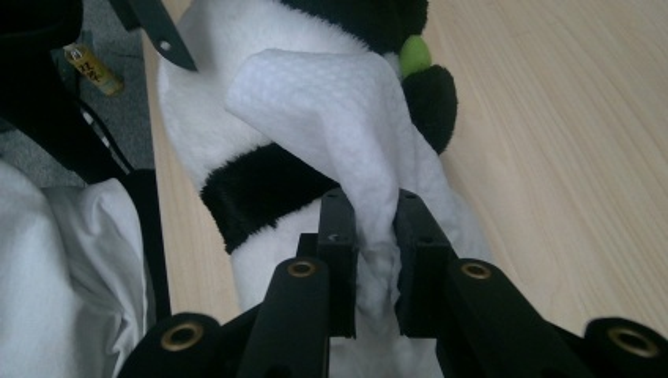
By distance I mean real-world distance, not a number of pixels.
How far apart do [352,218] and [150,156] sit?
1109 mm

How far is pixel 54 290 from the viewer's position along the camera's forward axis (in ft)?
0.861

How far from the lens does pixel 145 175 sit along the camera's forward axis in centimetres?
38.2

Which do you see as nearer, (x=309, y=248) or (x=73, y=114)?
(x=309, y=248)

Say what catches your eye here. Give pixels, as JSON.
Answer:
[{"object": "white wet wipe", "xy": [331, 118]}]

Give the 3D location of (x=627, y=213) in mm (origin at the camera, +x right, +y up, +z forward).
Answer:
(203, -17, 235)

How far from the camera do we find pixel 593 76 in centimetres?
27.7

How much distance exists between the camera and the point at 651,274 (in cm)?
22.0

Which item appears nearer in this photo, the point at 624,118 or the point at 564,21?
the point at 624,118

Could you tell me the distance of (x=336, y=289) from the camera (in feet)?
0.245

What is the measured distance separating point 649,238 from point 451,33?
8.47 inches

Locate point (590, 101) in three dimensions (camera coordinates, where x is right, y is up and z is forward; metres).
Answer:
(0.203, 0.069, 0.269)

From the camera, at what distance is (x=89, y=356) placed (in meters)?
0.267

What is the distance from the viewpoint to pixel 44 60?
31.7 centimetres

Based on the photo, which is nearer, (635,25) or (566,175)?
(566,175)

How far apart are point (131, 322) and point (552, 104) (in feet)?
1.296

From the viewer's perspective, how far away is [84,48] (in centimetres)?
100.2

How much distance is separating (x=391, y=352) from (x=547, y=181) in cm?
21.8
